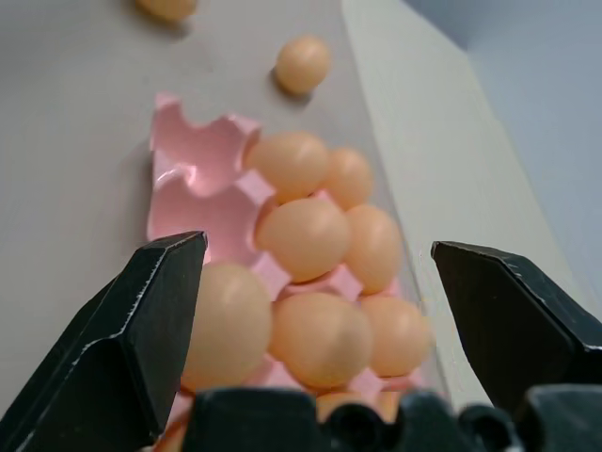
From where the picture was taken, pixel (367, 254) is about 20.5 centimeters away.
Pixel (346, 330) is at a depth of 15.9 centimeters.
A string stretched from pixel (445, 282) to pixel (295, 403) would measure 6.3 centimeters.
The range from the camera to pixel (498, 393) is 7.3 centimeters.
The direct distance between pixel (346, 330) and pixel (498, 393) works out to 8.9 centimeters.
